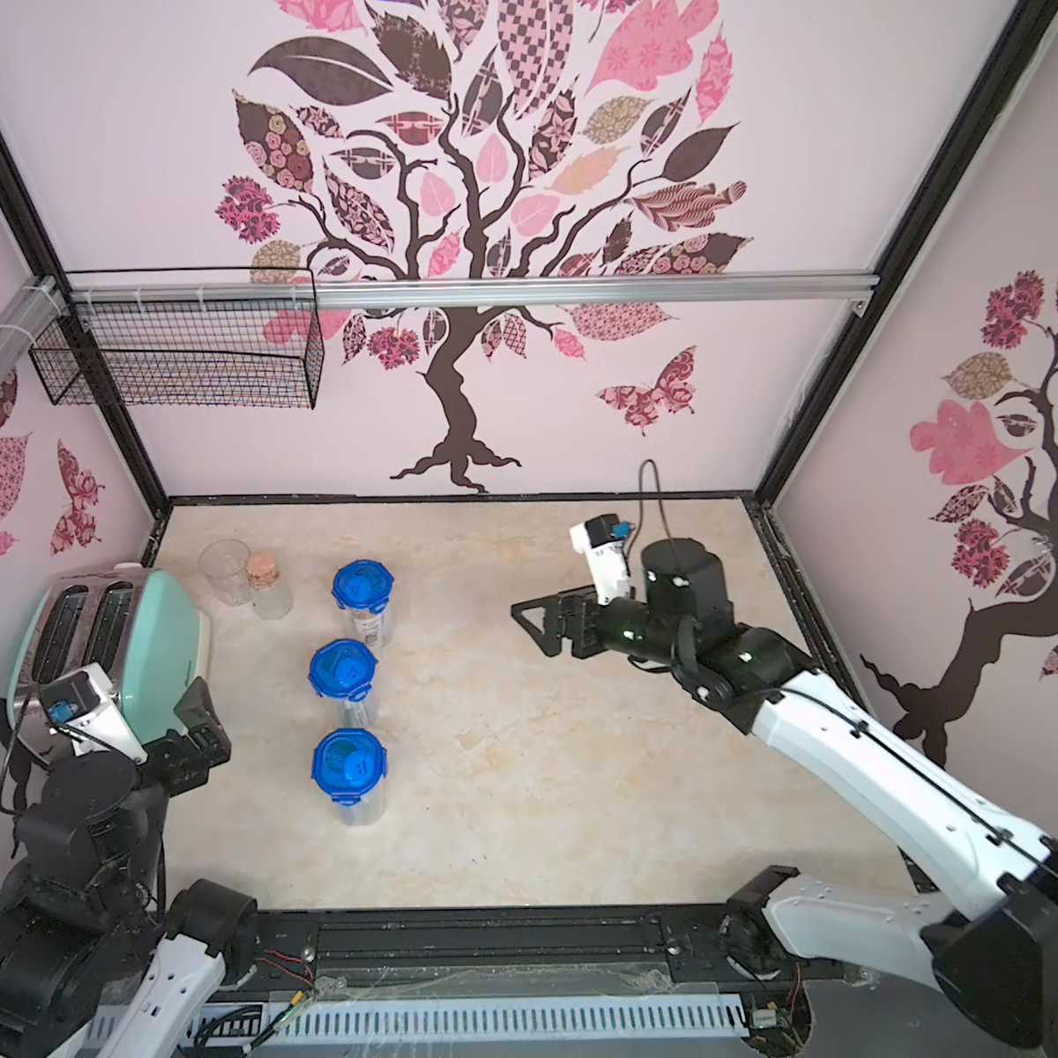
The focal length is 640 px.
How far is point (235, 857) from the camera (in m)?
0.83
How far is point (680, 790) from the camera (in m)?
0.88
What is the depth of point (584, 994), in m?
0.73
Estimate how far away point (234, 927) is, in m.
0.65
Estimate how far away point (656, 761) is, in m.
0.92
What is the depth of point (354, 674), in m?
0.84
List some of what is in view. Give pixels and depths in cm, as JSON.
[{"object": "clear glass tumbler", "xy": [225, 562], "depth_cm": 108.8}, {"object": "far blue lid container", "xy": [365, 589], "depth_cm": 92.7}, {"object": "small bottle cork lid", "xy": [263, 570], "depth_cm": 99.3}]
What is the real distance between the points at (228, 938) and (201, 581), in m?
0.55
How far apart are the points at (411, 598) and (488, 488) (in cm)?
29.8
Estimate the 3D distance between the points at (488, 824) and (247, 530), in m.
0.69
